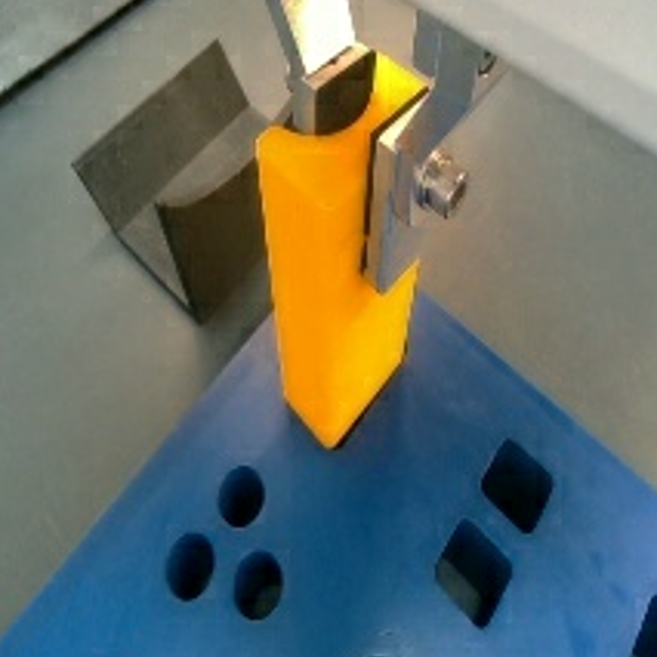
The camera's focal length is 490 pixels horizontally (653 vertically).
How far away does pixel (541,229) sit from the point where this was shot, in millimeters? approximately 306 millimeters
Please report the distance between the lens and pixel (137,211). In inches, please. approximately 12.2 inches
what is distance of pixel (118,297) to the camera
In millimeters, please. approximately 290 millimeters
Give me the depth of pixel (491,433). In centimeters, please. approximately 19.8 centimeters
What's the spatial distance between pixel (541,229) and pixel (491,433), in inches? approximately 5.9 inches
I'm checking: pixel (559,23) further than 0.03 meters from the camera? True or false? true
